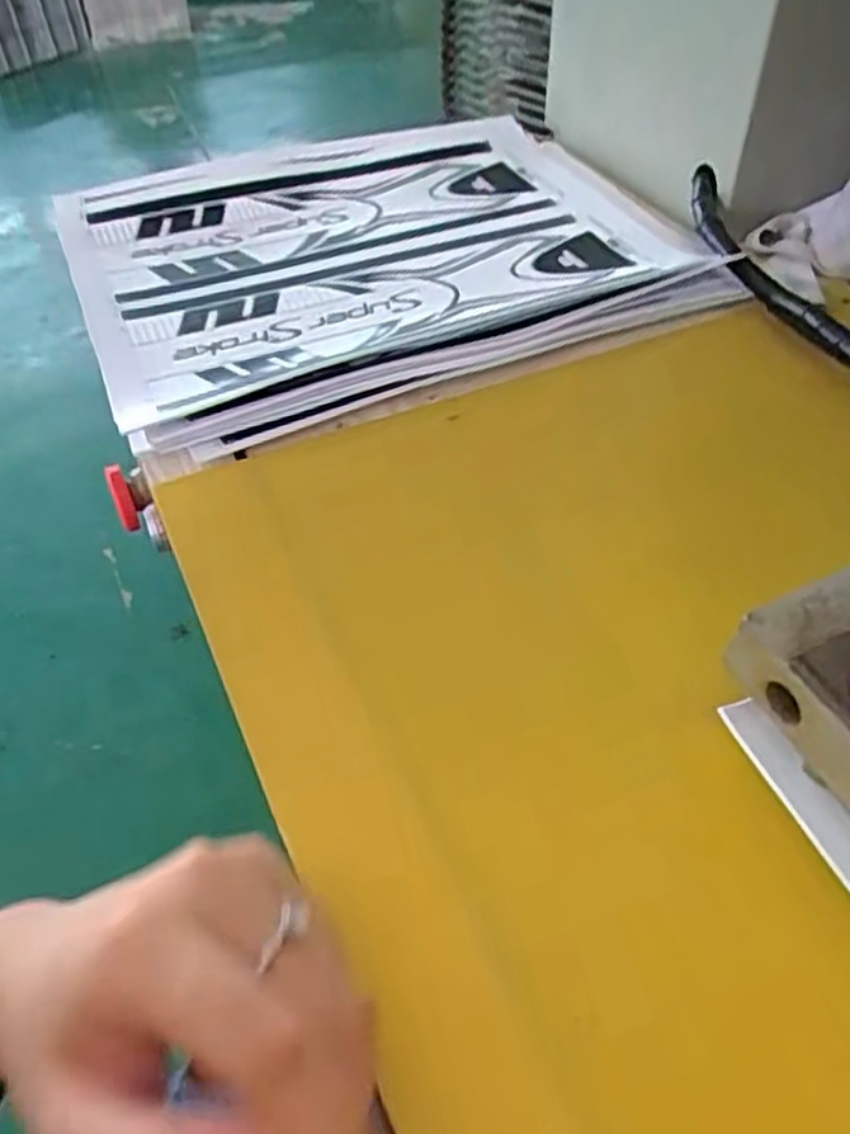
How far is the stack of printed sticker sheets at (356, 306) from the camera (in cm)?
51.7
